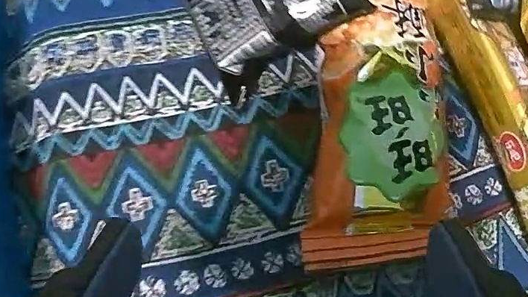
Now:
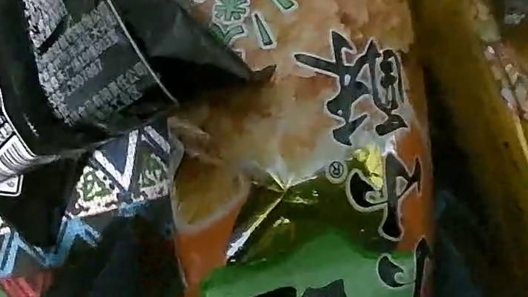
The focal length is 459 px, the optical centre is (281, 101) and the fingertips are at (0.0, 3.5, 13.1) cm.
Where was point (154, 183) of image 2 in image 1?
[301, 79]
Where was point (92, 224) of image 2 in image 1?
[267, 100]
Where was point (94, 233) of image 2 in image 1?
[269, 105]
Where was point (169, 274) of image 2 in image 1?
[311, 123]
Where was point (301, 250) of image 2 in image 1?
[387, 78]
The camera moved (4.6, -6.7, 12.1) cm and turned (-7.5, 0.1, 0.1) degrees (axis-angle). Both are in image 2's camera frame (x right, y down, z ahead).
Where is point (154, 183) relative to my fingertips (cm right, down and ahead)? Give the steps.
In image 1: (301, 79)
Lens distortion: small
Corrected for the turn = (301, 79) rotated by (7.5, -0.1, -0.1) degrees = (300, 18)
Disparity in y = 18 − 183 = -165 px
Pixels from centre = 18 − 101 = -83 px
Depth = (focal length × move down − pixels from centre × move ahead) ÷ disparity = (459 × (-6.7) − (-83) × 12.1) ÷ (-165) = (-3075.3 − (-1004.3)) ÷ (-165) = -2071 ÷ (-165) = 12.6 cm
Right of the camera ≈ -3.7 cm
Down from the camera ≈ 2.3 cm
Offset = (right, down, depth) − fingertips = (-3.7, 2.3, 12.6) − (0.0, 3.5, 13.1) = (-3.7, -1.2, -0.5) cm
Between the fingers? maybe
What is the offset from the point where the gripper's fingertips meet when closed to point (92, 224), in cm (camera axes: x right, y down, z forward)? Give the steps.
In image 1: (267, 100)
Lens distortion: too large to triangulate
Depth by eye ≈ 11.6 cm
Right of the camera ≈ -5.3 cm
Down from the camera ≈ 3.4 cm
Offset = (right, down, depth) − fingertips = (-5.3, 3.4, 11.6) − (0.0, 3.5, 13.1) = (-5.3, -0.1, -1.5) cm
Between the fingers? no
